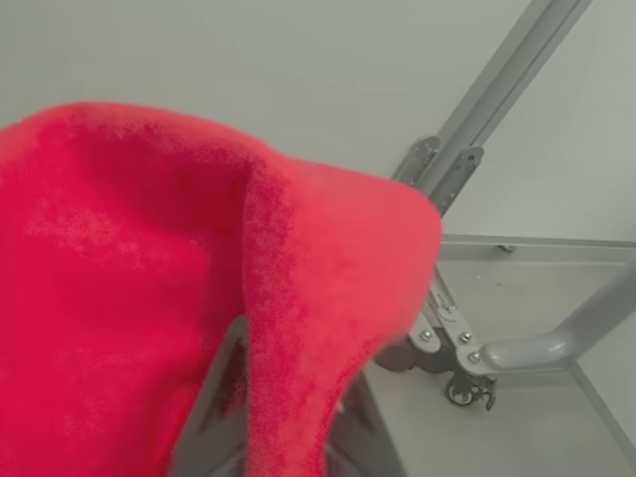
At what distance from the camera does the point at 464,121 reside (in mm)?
750

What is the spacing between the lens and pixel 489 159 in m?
0.79

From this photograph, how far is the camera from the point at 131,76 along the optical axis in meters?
0.58

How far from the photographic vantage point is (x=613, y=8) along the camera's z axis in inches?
26.98

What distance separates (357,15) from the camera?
62.2 centimetres

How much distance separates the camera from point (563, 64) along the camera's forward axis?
719 mm

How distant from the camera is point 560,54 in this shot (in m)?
0.71

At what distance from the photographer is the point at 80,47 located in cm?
54.3

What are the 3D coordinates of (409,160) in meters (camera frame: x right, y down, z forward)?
(0.105, -0.092, 0.778)

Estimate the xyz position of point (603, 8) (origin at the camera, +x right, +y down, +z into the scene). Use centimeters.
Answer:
(28.6, -23.2, 68.1)

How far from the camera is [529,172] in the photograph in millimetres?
831
